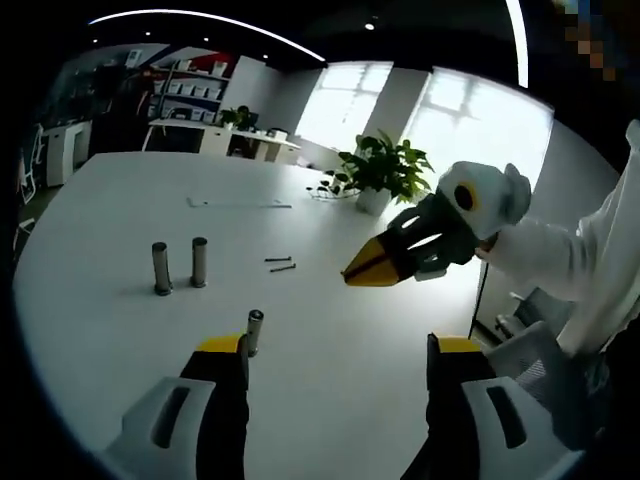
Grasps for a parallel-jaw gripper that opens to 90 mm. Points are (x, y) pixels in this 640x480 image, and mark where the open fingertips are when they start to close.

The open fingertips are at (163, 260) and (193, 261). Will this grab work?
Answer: No

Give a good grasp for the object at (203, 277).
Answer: [[183, 260], [214, 262]]

